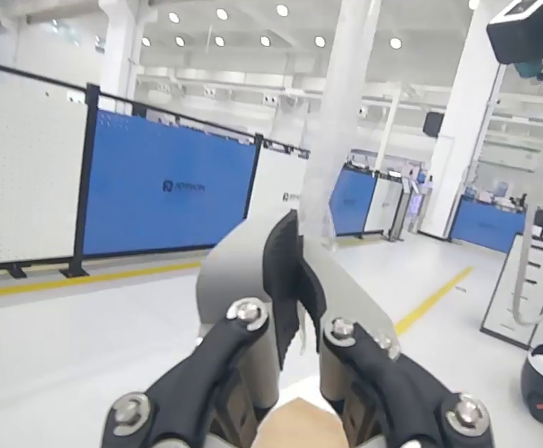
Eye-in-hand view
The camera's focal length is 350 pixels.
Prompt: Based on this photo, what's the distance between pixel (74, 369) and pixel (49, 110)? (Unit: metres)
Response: 1.39 meters

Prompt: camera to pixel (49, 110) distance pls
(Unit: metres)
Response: 1.96 meters

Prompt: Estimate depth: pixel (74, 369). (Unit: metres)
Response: 1.44 meters

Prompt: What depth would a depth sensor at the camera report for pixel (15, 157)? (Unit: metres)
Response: 1.91 meters

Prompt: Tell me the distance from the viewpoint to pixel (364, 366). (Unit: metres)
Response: 0.08 meters

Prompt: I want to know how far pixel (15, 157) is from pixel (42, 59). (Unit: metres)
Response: 7.19 meters

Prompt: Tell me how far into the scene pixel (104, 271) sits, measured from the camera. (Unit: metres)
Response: 2.41 meters

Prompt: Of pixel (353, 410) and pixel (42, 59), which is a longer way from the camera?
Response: Pixel (42, 59)

